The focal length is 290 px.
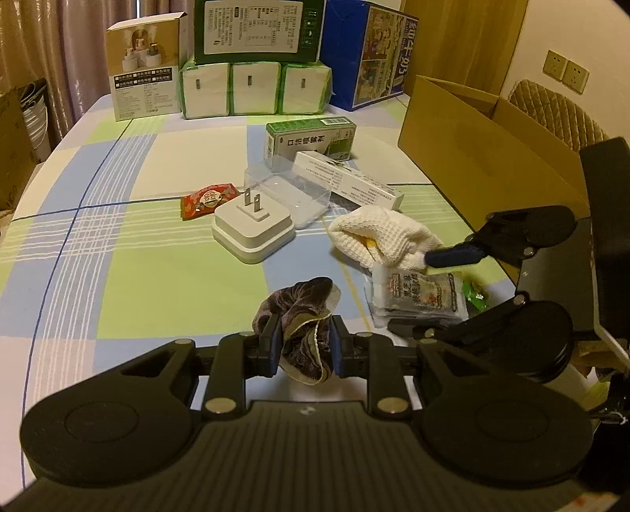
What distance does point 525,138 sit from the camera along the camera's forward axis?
39.1cm

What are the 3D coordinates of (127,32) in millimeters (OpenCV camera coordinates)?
(-295, -358, 314)

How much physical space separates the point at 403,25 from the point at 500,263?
0.553 meters

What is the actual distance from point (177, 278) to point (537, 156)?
36.1 cm

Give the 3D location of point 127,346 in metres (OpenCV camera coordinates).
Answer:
(-0.138, 0.074, 0.187)

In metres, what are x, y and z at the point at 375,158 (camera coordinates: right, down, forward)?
(0.101, -0.135, 0.416)

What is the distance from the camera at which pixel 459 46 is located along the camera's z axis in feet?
2.120

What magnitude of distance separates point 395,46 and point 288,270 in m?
0.574

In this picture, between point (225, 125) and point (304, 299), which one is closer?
point (304, 299)

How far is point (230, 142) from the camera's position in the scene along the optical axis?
40.3 centimetres

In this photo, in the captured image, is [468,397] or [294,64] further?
[294,64]

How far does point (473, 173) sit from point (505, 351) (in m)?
0.257

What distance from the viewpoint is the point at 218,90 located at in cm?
42.1

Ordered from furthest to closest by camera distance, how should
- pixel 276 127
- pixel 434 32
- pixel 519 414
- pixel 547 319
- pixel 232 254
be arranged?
pixel 434 32 → pixel 276 127 → pixel 232 254 → pixel 547 319 → pixel 519 414

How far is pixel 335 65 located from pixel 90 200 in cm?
48.1

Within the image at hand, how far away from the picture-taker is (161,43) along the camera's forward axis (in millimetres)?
353

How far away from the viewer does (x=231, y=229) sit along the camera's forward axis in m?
0.252

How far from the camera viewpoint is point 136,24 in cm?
31.0

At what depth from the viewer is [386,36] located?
1.536 feet

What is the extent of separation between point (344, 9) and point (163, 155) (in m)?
0.407

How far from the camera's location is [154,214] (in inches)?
11.32

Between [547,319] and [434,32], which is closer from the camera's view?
[547,319]

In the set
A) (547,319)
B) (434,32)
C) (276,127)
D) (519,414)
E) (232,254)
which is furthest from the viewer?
(434,32)
